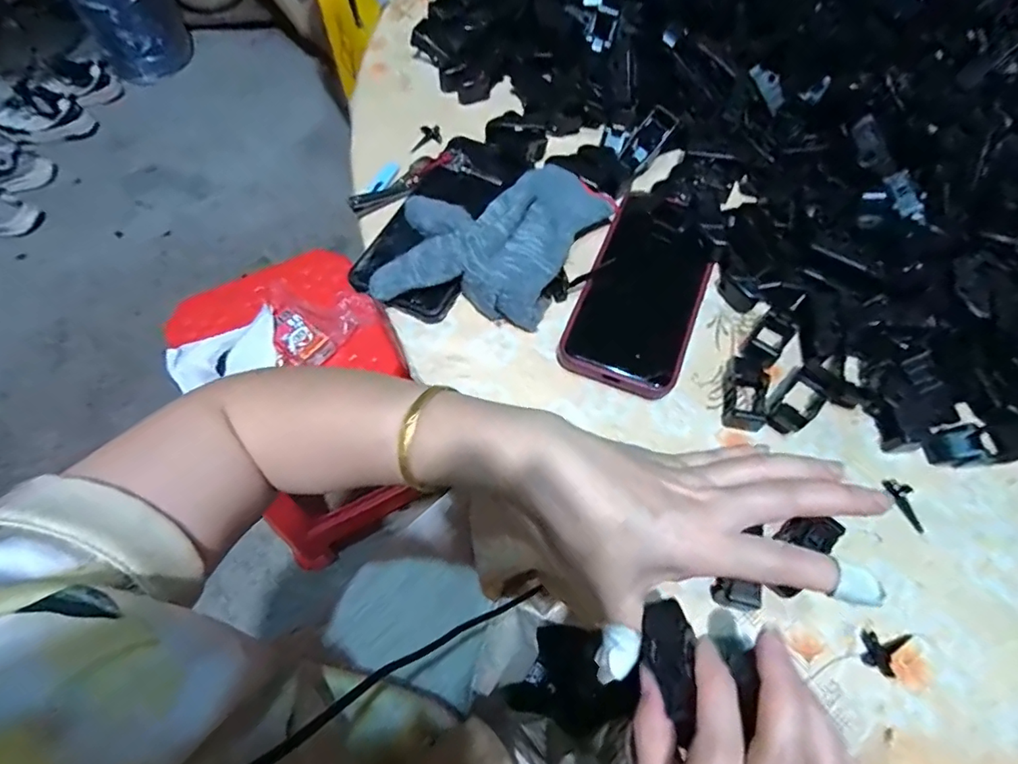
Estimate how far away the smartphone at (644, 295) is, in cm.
35.0
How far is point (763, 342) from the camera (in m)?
0.34
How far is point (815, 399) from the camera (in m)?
0.32
